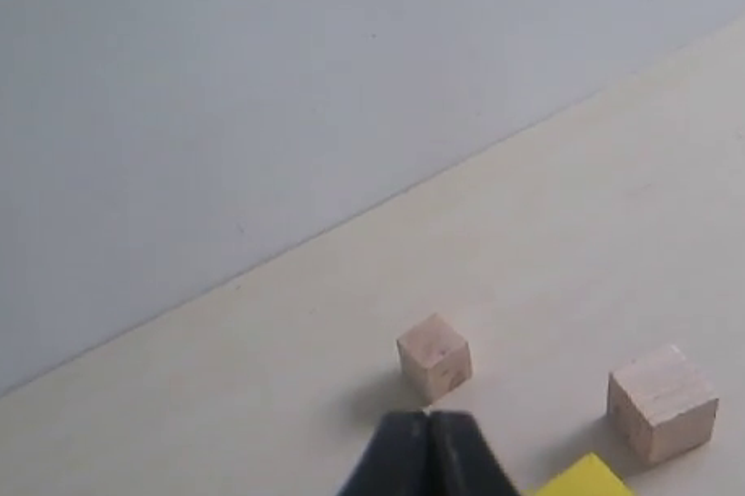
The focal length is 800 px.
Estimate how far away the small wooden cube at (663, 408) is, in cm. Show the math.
Actual size: about 6.7 cm
Edges: (639, 359), (685, 451)
Size in pixels = sqrt((685 - 639)^2 + (451 - 359)^2) = 103 px
Depth = focal length * actual size / size in pixels = 800 * 6.7 / 103 = 52.0 cm
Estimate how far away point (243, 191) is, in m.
0.661
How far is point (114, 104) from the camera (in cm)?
56.0
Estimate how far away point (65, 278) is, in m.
0.616
